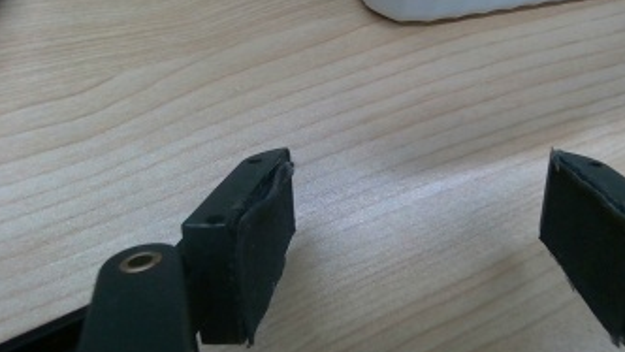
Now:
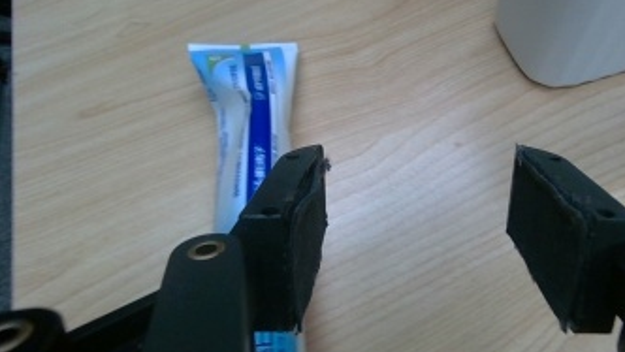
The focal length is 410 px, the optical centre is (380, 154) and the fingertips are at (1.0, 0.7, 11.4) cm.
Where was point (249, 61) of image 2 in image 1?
out of view
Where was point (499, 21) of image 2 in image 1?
out of view
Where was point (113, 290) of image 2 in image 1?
out of view
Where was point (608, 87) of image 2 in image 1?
[480, 30]
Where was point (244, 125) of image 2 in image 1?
out of view
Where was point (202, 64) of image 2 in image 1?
out of view
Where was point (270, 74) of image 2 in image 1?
out of view
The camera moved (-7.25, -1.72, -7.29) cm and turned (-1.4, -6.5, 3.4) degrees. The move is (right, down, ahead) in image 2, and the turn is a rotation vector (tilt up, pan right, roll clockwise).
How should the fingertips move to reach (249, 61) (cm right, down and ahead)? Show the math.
Same point in image 1: out of view, so can't triangulate
Depth ≈ 21.6 cm
Right of the camera = (x - centre x) * depth / focal length = (249 - 380) * 21.6 / 410 = -6.9 cm
Down from the camera = (y - centre y) * depth / focal length = (61 - 154) * 21.6 / 410 = -4.9 cm
From the fingertips = (right, down, depth) - fingertips = (-6.9, -4.9, 21.6) - (1.0, 0.7, 11.4) = (-7.9, -5.6, 10.2) cm
Between the fingers? no
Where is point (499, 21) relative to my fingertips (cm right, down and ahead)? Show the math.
Same point in image 1: out of view, so can't triangulate
Depth ≈ 23.2 cm
Right of the camera = (x - centre x) * depth / focal length = (499 - 380) * 23.2 / 410 = 6.7 cm
Down from the camera = (y - centre y) * depth / focal length = (21 - 154) * 23.2 / 410 = -7.5 cm
From the fingertips = (right, down, depth) - fingertips = (6.7, -7.5, 23.2) - (1.0, 0.7, 11.4) = (5.7, -8.2, 11.8) cm
Between the fingers? no
